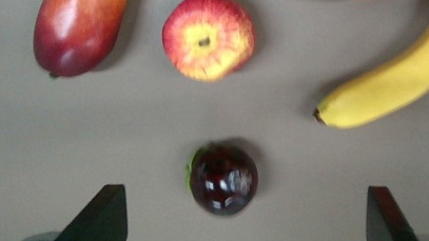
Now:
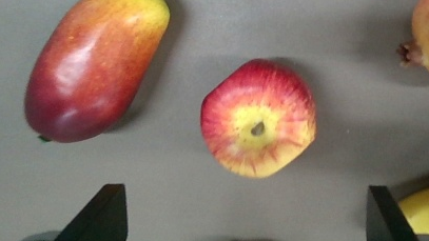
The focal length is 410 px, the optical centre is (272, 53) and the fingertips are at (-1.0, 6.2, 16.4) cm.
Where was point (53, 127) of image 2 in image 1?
[58, 65]
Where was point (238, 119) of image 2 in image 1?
[188, 36]
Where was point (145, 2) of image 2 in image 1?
out of view
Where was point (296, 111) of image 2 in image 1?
[229, 23]
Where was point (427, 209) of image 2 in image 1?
[346, 93]
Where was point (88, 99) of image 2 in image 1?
[79, 39]
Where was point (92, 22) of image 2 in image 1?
out of view
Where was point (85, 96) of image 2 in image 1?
[77, 37]
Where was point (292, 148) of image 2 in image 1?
[230, 52]
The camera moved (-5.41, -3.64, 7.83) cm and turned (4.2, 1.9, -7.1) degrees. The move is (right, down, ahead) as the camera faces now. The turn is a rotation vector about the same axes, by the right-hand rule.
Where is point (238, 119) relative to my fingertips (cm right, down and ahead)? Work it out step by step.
Same point in image 1: (188, 36)
Lens distortion: small
With the camera's turn undone = (188, 36) rotated by (-4.2, -1.9, 7.1) degrees = (175, 55)
Shift in y = 55 - 119 = -64 px
Pixels from centre = 55 - 53 = 2 px
Depth = (focal length * move down - pixels from centre * move ahead) / shift = (410 * (-3.64) - 2 * 7.83) / (-64) = (-1492.4 - 15.66) / (-64) = -1508.06 / (-64) = 23.6 cm
Right of the camera = (x - centre x) * depth / focal length = (238 - 272) * 23.6 / 410 = -2.0 cm
Down from the camera = (y - centre y) * depth / focal length = (119 - 53) * 23.6 / 410 = 3.8 cm
Offset = (right, down, depth) - fingertips = (-2.0, 3.8, 23.6) - (-1.0, 6.2, 16.4) = (-1.0, -2.4, 7.2) cm
If I closed now, would that point be between the fingertips? no
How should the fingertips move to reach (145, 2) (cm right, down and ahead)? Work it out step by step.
Same point in image 1: out of view, so can't triangulate
Estimated depth ~ 25.5 cm
Right of the camera = (x - centre x) * depth / focal length = (145 - 272) * 25.5 / 410 = -7.9 cm
Down from the camera = (y - centre y) * depth / focal length = (2 - 53) * 25.5 / 410 = -3.2 cm
Offset = (right, down, depth) - fingertips = (-7.9, -3.2, 25.5) - (-1.0, 6.2, 16.4) = (-6.9, -9.4, 9.1) cm
If I closed now, would that point be between the fingertips? no
